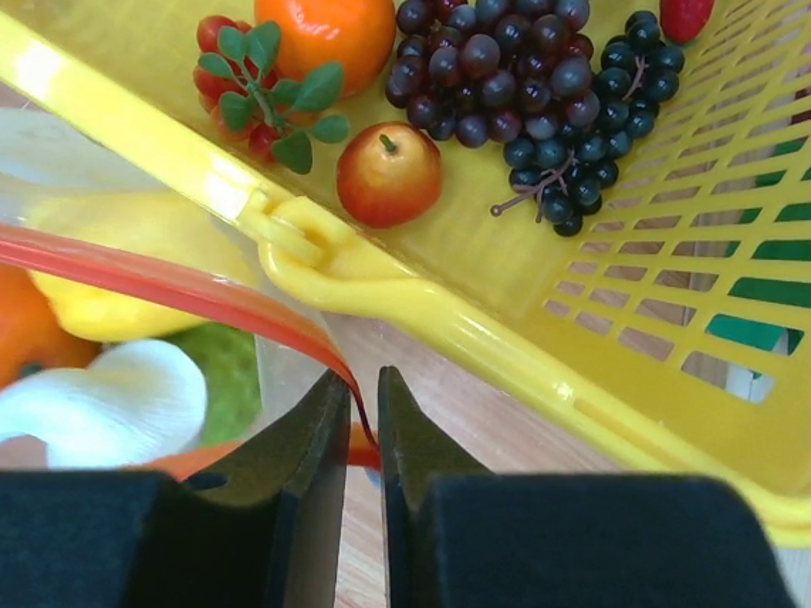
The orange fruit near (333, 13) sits 23.0 cm from the gripper's fingertips.
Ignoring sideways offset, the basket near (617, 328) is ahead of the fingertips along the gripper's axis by 7.2 cm.
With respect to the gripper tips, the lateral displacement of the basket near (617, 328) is 11.0 cm right.
